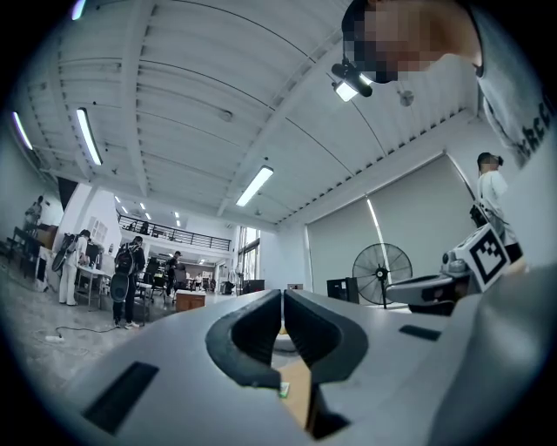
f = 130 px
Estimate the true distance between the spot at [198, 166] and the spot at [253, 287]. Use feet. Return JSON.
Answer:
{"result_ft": 11.0}
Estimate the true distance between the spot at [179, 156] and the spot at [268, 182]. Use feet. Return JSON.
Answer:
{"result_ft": 5.6}
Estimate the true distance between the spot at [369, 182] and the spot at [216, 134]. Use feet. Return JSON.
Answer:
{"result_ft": 9.0}
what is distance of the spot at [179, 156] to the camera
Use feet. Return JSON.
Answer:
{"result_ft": 5.8}
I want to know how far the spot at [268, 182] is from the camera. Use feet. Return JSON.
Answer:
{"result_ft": 8.4}
